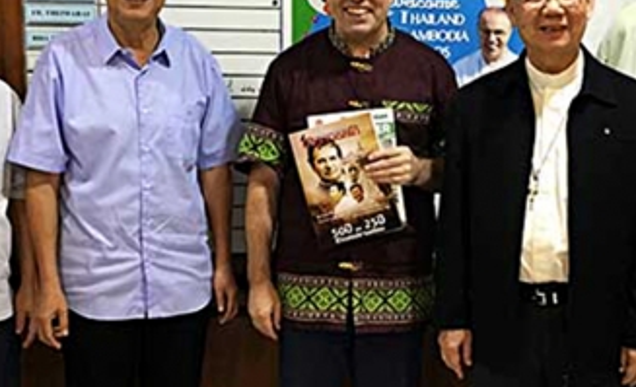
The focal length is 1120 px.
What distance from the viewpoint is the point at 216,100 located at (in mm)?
2811

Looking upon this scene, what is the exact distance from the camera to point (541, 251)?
239 cm

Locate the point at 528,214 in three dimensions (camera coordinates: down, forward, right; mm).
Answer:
(45, 2391, 452)

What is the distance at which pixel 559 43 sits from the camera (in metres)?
2.37

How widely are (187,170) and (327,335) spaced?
0.52m

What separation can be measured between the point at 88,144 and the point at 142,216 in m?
0.21

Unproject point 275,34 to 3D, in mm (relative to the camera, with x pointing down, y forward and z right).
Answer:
(-428, 3075, -113)

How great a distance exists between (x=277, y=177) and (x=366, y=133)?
28cm

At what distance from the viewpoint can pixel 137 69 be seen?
2712 mm

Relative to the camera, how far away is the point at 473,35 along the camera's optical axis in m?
3.10

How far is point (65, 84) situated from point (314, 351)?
86 cm

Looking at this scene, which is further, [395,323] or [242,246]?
[242,246]

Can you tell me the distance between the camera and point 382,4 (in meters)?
2.60

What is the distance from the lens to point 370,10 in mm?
2587

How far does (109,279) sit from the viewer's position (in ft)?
8.81

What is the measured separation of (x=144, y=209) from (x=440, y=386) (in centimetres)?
106

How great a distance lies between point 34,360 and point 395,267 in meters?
1.13

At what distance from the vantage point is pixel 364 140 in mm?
2608

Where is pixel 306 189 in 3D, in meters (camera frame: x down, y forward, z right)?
(-0.01, 2.65, -0.03)

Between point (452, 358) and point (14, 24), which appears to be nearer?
point (452, 358)

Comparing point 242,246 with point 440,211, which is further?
point 242,246
